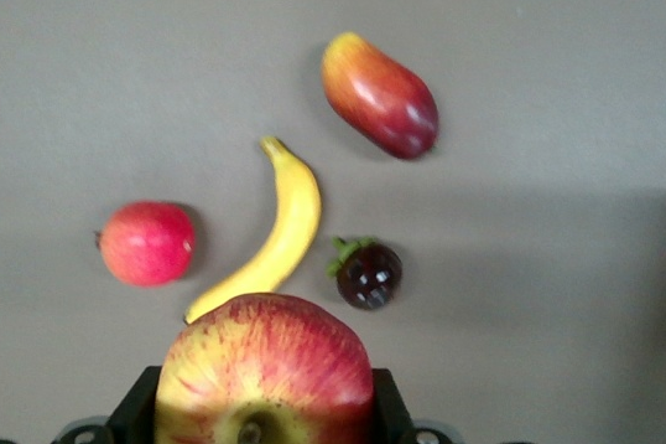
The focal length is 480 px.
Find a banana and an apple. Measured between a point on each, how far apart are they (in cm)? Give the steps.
Banana: at (297, 220), depth ~ 41.8 cm
Apple: at (264, 396), depth ~ 12.9 cm
Difference in the image plane ~ 4.9 cm
Depth difference = 41.8 - 12.9 = 28.9 cm
Total distance = sqrt(difference in the image plane**2 + depth difference**2) = sqrt(4.9**2 + 28.9**2) = 29.3 cm
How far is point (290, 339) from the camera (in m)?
0.134
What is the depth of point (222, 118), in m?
0.446
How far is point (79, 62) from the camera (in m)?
0.445
